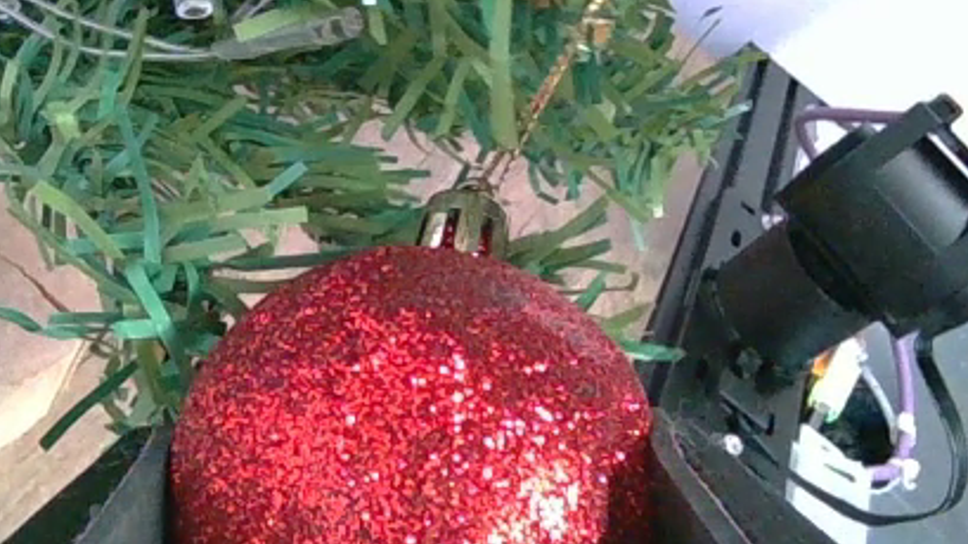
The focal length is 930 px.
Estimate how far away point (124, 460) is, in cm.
7.8
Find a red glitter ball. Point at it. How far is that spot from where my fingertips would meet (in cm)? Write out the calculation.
Where the fingertips would meet: at (413, 478), depth ≈ 9.5 cm
Red glitter ball: at (410, 450), depth ≈ 7.2 cm
Ahead = object depth - fingertip depth = 7.2 - 9.5 = -2.3 cm
Right of the fingertips ≈ 0.0 cm
Down from the fingertips ≈ -1.1 cm
Total distance = sqrt(ahead^2 + right^2 + down^2) = sqrt((-2.3)^2 + 0.0^2 + (-1.1)^2) = 2.5 cm
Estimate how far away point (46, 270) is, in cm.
25.9
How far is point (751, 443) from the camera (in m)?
0.421
